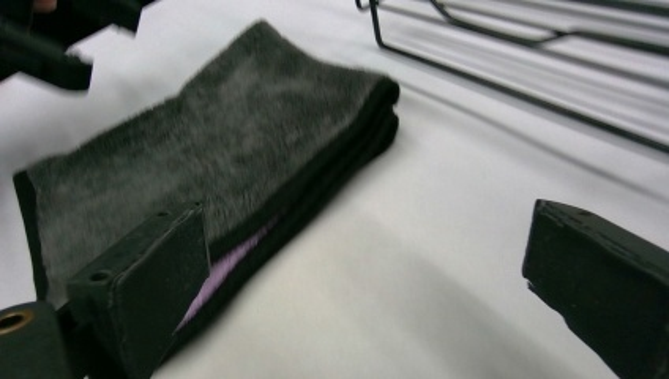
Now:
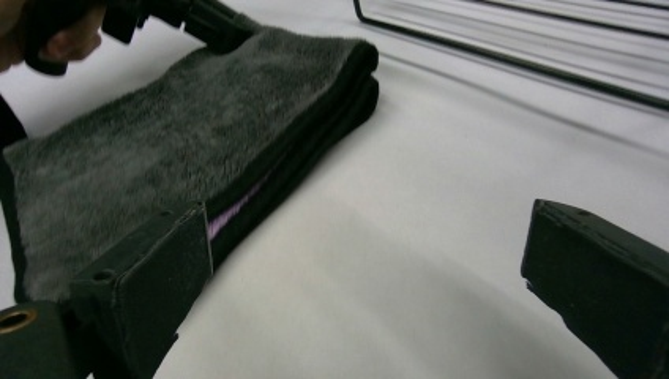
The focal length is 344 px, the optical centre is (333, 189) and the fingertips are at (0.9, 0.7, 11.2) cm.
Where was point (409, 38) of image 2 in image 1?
[429, 68]
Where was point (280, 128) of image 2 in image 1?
[300, 161]
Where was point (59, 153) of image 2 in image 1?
[80, 172]
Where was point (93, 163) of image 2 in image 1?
[113, 184]
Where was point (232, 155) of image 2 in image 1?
[251, 186]
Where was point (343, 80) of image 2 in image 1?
[364, 116]
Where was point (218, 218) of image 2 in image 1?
[236, 249]
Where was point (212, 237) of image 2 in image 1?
[229, 267]
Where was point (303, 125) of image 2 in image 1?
[323, 159]
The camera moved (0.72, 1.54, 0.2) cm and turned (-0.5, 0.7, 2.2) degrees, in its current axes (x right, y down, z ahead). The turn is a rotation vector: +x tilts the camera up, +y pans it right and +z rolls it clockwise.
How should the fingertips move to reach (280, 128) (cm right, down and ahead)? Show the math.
Same point in image 1: (300, 161)
Lens distortion: small
With the camera's turn undone = (300, 161) rotated by (0.5, -0.7, -2.2) degrees = (295, 159)
Parallax in y = 159 - 128 = 31 px
Pixels from centre = 159 - 189 = -30 px
Depth = (focal length * move down - pixels from centre * move ahead) / parallax = (344 * 1.54 - (-30) * 0.2) / 31 = (529.76 - (-6)) / 31 = 535.76 / 31 = 17.3 cm
Right of the camera = (x - centre x) * depth / focal length = (280 - 333) * 17.3 / 344 = -2.7 cm
Down from the camera = (y - centre y) * depth / focal length = (128 - 189) * 17.3 / 344 = -3.1 cm
Offset = (right, down, depth) - fingertips = (-2.7, -3.1, 17.3) - (0.9, 0.7, 11.2) = (-3.6, -3.8, 6.1) cm
Between the fingers? no
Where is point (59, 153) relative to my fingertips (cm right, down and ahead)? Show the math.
Same point in image 1: (80, 172)
Lens distortion: small
With the camera's turn undone = (80, 172) rotated by (0.5, -0.7, -2.2) degrees = (73, 179)
Parallax in y = 179 - 153 = 26 px
Pixels from centre = 179 - 189 = -10 px
Depth = (focal length * move down - pixels from centre * move ahead) / parallax = (344 * 1.54 - (-10) * 0.2) / 26 = (529.76 - (-2)) / 26 = 531.76 / 26 = 20.5 cm
Right of the camera ≈ -16.6 cm
Down from the camera ≈ -2.1 cm
Offset = (right, down, depth) - fingertips = (-16.6, -2.1, 20.5) - (0.9, 0.7, 11.2) = (-17.5, -2.8, 9.3) cm
Between the fingers? no
